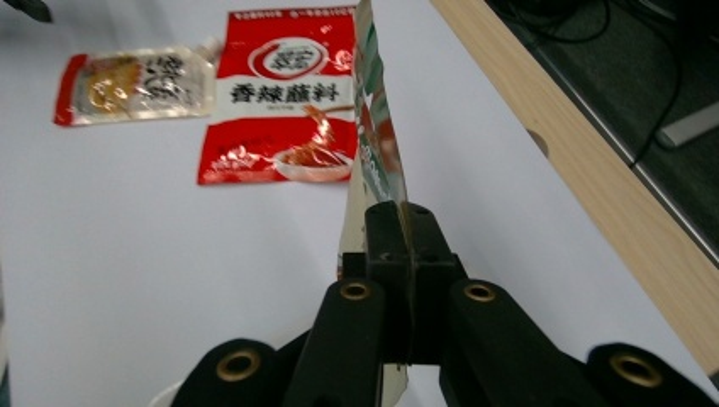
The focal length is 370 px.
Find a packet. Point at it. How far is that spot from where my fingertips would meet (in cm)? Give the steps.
Where the fingertips would meet: at (388, 225), depth ≈ 11.2 cm
Packet: at (141, 83), depth ≈ 38.0 cm
Ahead = object depth - fingertip depth = 38.0 - 11.2 = 26.8 cm
Right of the fingertips ≈ -23.5 cm
Down from the fingertips ≈ -13.1 cm
Straight-line distance = √(ahead² + right² + down²) = √(26.8² + (-23.5)² + (-13.1)²) = 38.0 cm
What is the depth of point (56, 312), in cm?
30.9
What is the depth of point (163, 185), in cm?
35.4
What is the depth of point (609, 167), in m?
0.389
